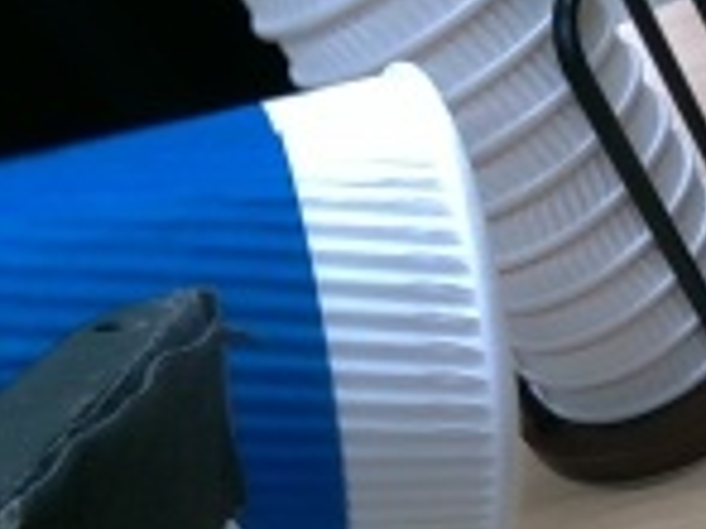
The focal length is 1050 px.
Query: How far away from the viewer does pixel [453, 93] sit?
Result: About 9.5 in.
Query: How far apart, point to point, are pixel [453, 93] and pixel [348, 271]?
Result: 4.5 in or so.
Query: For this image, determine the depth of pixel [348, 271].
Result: Roughly 5.3 in.
